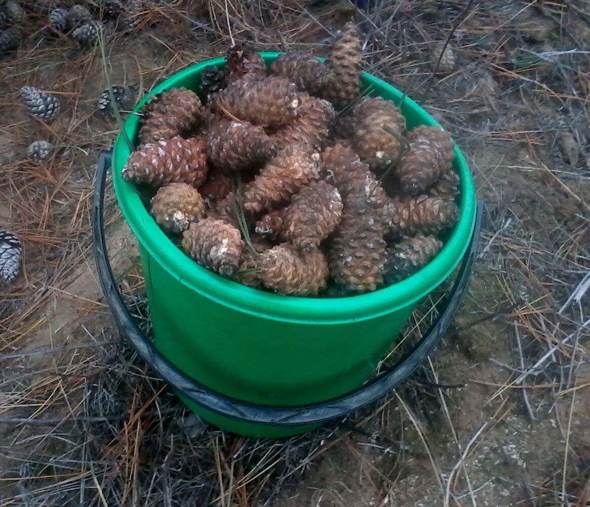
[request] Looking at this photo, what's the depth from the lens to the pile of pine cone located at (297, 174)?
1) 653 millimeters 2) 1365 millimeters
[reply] 1
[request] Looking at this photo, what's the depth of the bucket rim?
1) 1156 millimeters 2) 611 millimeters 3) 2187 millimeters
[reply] 2
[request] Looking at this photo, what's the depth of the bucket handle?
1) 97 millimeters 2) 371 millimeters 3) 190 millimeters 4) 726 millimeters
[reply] 4
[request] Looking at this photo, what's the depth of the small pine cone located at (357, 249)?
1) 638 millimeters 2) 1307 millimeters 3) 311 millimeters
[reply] 1
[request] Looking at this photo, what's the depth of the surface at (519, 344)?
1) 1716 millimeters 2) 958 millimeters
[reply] 2
